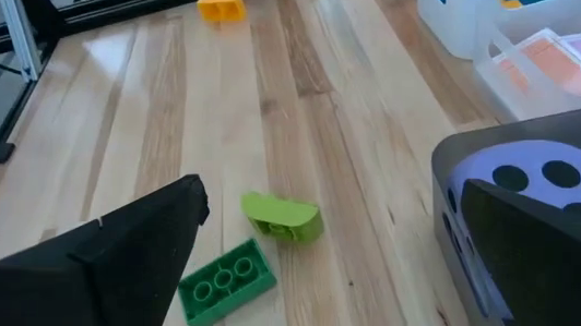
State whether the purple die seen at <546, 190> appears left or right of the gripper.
Right
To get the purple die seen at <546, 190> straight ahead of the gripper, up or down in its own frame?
Down
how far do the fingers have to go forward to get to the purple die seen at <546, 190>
67 mm
